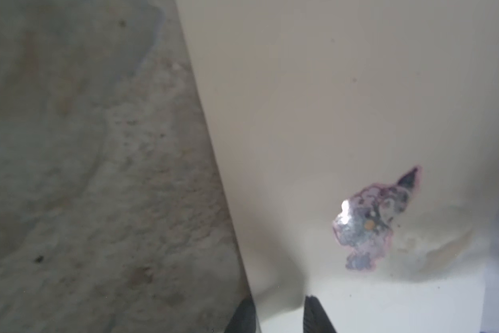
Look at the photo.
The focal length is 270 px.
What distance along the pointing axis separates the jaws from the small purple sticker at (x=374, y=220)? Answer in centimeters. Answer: About 1.6 cm.
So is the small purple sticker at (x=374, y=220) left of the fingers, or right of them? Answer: Right.
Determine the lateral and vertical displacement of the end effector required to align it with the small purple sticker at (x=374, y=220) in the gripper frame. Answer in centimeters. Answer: Right: 3.5 cm and up: 2.5 cm.
